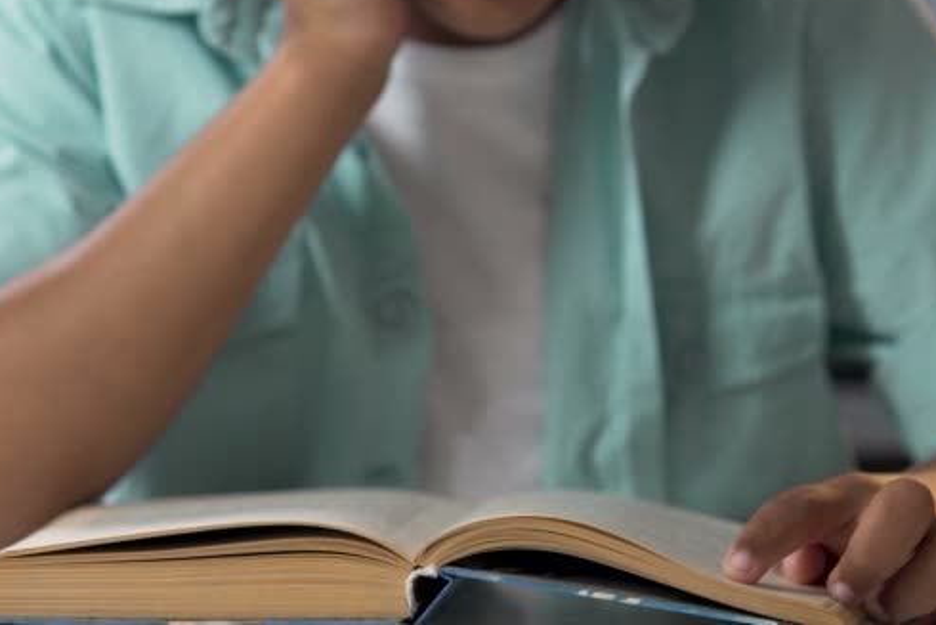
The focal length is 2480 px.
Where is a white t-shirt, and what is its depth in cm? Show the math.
Position in the image: (478, 243)
Edge pixels: (470, 48), (489, 495)
Apparent size = √((489 - 470)² + (495 - 48)²) = 447 px
Actual size ≈ 22.7 cm
Depth = focal length × actual size / apparent size = 2480 × 22.7 / 447 = 125.9 cm
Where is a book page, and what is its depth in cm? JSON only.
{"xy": [255, 511], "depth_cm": 95.6}
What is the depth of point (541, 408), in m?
1.250
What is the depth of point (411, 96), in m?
1.258
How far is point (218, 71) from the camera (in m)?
1.229
